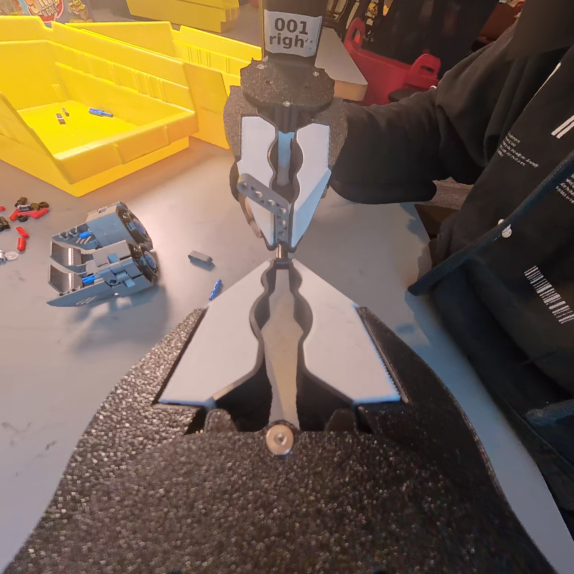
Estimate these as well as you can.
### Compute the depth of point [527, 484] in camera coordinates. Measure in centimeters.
Close to 16.0 centimeters.

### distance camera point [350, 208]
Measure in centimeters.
I'd say 34.1 centimeters.

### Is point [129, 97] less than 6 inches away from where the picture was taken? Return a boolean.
False

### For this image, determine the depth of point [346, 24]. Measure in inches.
Maybe 104.8 inches.

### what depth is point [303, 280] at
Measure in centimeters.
About 11.4 centimeters from the camera.

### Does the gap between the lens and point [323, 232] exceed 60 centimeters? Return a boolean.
False

